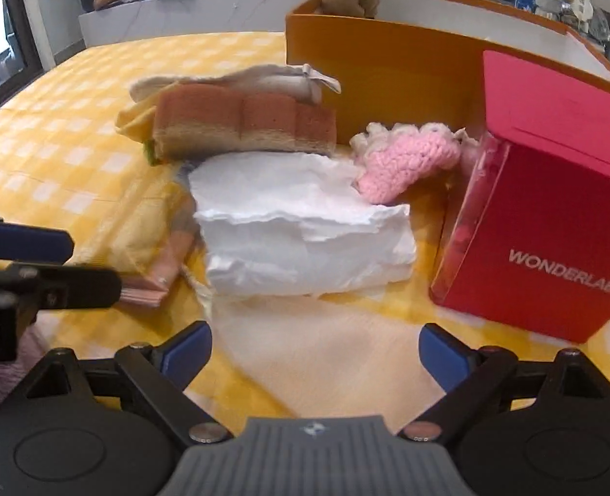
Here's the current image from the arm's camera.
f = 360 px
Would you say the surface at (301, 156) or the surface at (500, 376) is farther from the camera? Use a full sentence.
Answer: Ranking the surface at (301, 156) and the surface at (500, 376) by depth, the farther comes out as the surface at (301, 156).
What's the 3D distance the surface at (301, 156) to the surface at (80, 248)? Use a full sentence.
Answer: The segment joining the surface at (301, 156) and the surface at (80, 248) has a length of 17.9 centimetres.
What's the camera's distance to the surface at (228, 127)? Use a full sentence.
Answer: The range from the camera to the surface at (228, 127) is 21.3 centimetres.
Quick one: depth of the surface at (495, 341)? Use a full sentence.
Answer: The camera is separated from the surface at (495, 341) by 18.3 centimetres.
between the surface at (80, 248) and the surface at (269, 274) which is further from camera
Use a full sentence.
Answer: Comparing the surface at (80, 248) with the surface at (269, 274), the object at greater depth is the surface at (80, 248).
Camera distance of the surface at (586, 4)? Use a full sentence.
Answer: From where the picture was taken, the surface at (586, 4) is about 103.2 centimetres away.
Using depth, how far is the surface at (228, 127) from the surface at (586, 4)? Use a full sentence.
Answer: The actual distance between the surface at (228, 127) and the surface at (586, 4) is close to 192.1 centimetres.
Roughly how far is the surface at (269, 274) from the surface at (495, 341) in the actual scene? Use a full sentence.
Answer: Going straight from the surface at (269, 274) to the surface at (495, 341) covers 13.3 centimetres.
